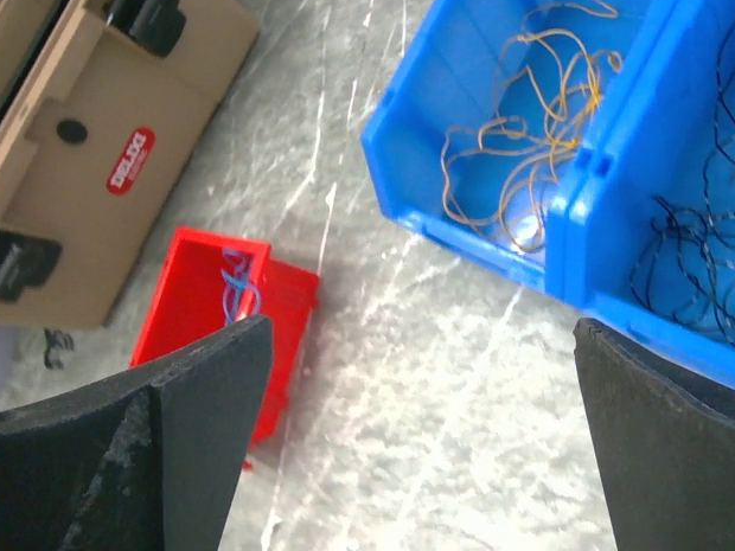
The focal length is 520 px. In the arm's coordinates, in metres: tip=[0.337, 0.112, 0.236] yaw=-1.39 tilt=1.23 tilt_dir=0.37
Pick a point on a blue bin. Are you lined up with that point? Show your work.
Blue bin: pixel (579, 219)
Where the gripper would land, going straight down: (591, 385)
Offset right in the image: about 0.024 m, after correcting for the viewing angle (in raw pixels, the point is left of the landing spot)
Offset up in the image: about 0.072 m
Image right, in the arm's axes = (cos(yaw), sin(yaw)) = (cos(-1.39), sin(-1.39)) = (0.180, -0.984)
Image up, in the arm's axes = (-sin(yaw), cos(yaw)) = (0.984, 0.180)
Move = offset right * image right + offset up * image up = 0.024 * (0.180, -0.984) + 0.072 * (0.984, 0.180) = (0.075, -0.011) m
New position = tip + move = (0.337, 0.112) + (0.075, -0.011) = (0.412, 0.101) m
Distance to move = sqrt(0.075^2 + (-0.011)^2) = 0.076 m
Lined up (within 0.02 m)? 0.076 >= 0.02, so no
